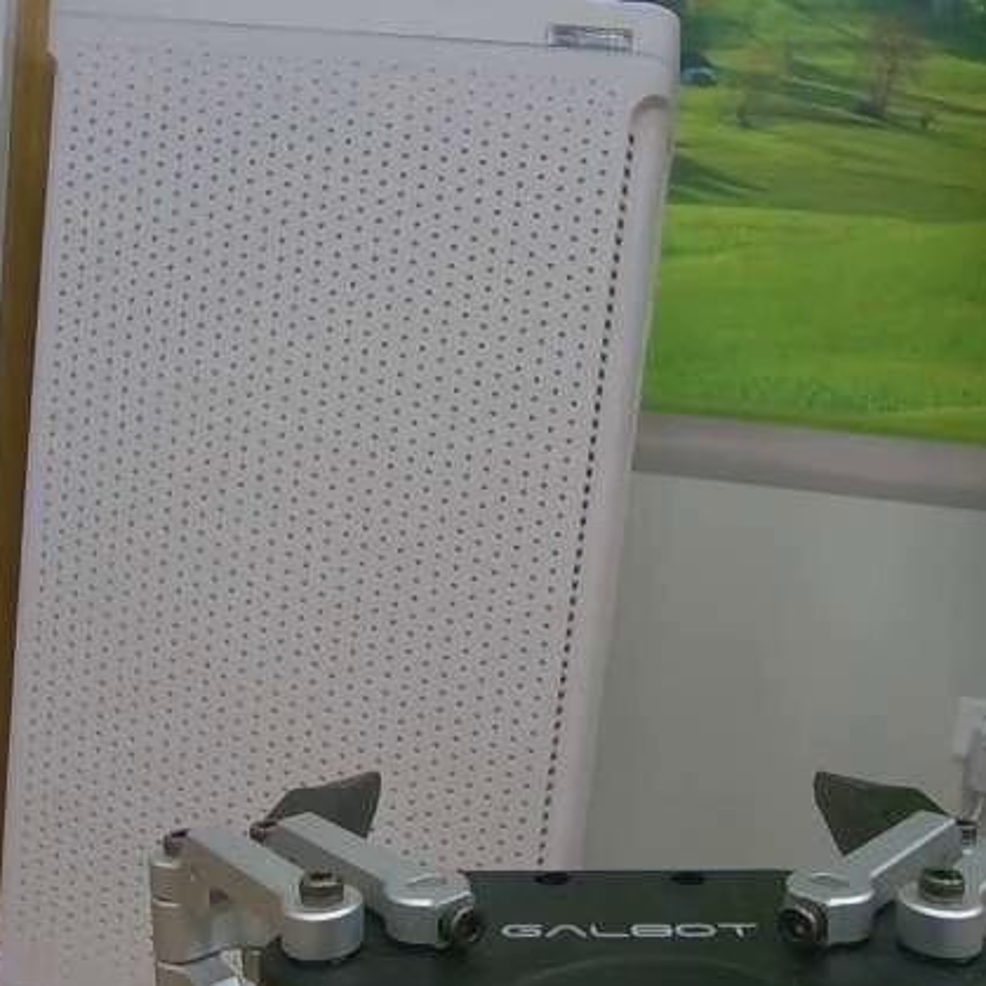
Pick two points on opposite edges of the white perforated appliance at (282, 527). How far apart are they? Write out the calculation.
Real span ≈ 54.9 cm
Opposite edges: (26, 511), (615, 550)
Apparent span = sqrt((615 - 26)^2 + (550 - 511)^2) = 590 px
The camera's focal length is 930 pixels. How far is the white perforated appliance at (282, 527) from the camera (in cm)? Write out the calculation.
Depth = focal length * real span / apparent span = 930 * 54.9 / 590 = 86.5 cm
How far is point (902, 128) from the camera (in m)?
1.208
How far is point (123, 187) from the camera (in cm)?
81.7
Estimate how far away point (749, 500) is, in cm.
128.1
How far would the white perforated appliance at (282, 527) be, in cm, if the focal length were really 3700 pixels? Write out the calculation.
Depth = focal length * real span / apparent span = 3700 * 54.9 / 590 = 344.3 cm
